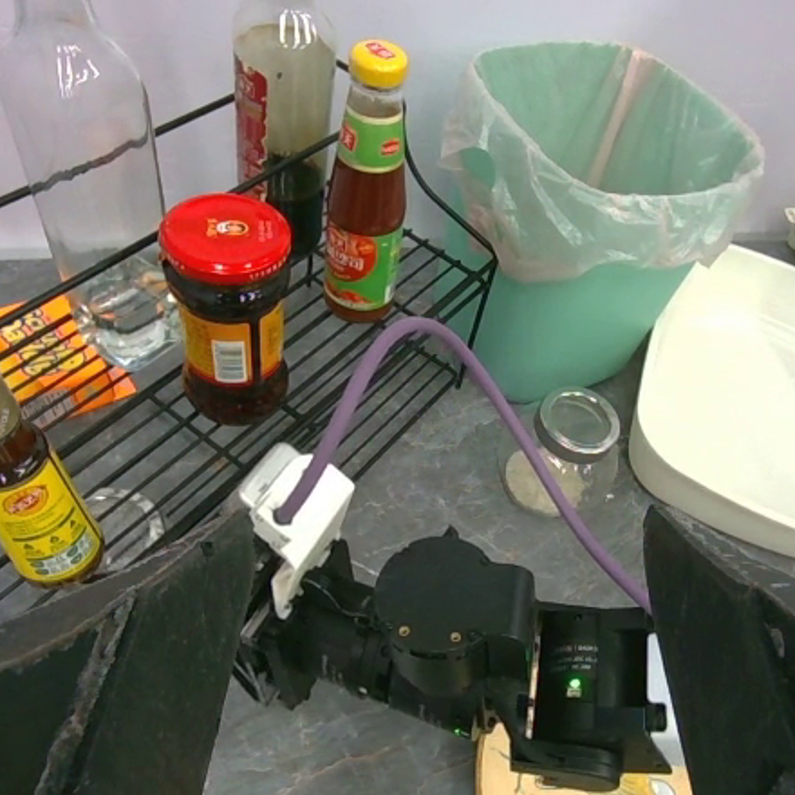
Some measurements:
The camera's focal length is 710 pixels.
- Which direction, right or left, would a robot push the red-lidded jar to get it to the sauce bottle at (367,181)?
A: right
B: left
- A: right
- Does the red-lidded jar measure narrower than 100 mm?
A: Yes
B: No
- A: Yes
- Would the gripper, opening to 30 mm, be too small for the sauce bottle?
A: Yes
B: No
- A: Yes
